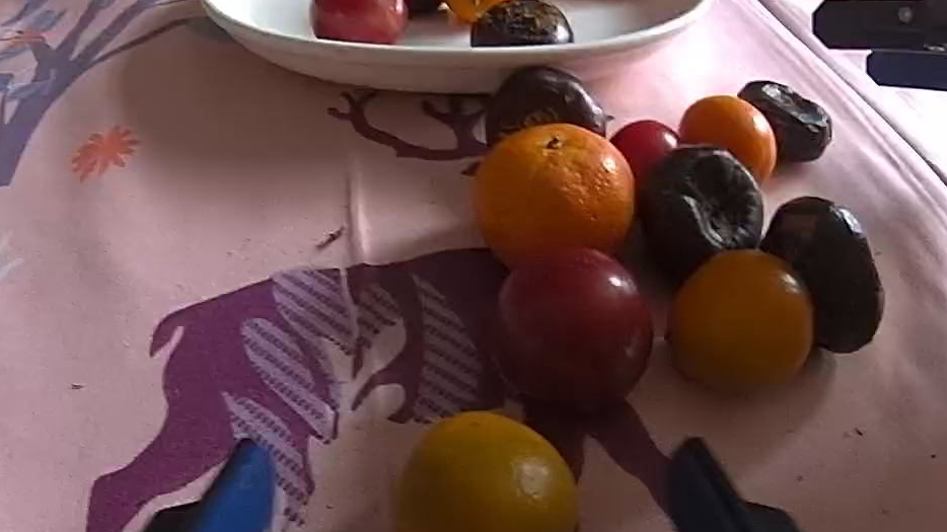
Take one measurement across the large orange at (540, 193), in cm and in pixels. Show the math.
Real size ≈ 4.4 cm
Endpoints: (475, 203), (633, 181)
Size in pixels = sqrt((633 - 475)^2 + (203 - 181)^2) = 160 px
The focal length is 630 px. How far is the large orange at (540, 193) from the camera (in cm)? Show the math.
Depth = focal length * real size / size in pixels = 630 * 4.4 / 160 = 17.3 cm
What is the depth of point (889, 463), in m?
0.14
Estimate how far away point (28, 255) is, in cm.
18.9
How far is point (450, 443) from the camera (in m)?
0.12
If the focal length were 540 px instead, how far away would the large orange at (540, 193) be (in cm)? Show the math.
Depth = focal length * real size / size in pixels = 540 * 4.4 / 160 = 14.8 cm
